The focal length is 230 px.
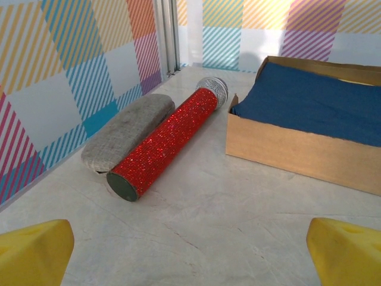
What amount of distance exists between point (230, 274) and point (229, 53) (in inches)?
18.43

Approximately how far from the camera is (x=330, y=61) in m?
0.45

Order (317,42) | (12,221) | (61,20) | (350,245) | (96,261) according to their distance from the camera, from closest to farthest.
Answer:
1. (350,245)
2. (96,261)
3. (12,221)
4. (61,20)
5. (317,42)

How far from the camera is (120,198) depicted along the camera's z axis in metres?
0.24

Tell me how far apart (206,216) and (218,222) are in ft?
0.04

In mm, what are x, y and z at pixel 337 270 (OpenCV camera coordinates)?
(50, 42, 76)

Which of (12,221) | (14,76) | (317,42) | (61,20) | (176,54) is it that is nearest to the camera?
(12,221)

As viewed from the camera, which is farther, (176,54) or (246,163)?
(176,54)

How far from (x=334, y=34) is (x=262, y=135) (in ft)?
1.08

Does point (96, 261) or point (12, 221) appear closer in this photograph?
point (96, 261)

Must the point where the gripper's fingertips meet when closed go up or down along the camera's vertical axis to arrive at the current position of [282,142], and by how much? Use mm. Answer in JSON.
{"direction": "up", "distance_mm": 36}

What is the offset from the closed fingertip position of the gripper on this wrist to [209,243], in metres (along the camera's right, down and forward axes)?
(0.018, 0.048, 0.102)

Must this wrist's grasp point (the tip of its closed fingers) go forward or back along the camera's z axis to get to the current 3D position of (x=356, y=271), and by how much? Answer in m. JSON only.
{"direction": "back", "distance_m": 0.025}

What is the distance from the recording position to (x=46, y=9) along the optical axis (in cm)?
29.4

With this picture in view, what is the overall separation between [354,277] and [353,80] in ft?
1.22

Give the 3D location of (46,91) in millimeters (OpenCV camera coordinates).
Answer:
(-194, -72, 320)

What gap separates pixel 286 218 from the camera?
0.687ft

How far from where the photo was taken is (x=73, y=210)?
227 mm

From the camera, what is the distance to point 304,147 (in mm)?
227

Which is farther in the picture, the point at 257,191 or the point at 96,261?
the point at 257,191

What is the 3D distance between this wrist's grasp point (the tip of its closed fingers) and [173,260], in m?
0.11

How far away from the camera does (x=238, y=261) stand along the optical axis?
0.594ft

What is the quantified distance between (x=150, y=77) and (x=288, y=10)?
1.031 ft

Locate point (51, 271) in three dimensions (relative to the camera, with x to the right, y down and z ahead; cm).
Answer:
(-4.7, 4.5, 8.0)

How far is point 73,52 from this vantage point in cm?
34.4

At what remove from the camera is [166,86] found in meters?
0.45

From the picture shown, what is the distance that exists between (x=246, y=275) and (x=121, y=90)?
0.40 meters
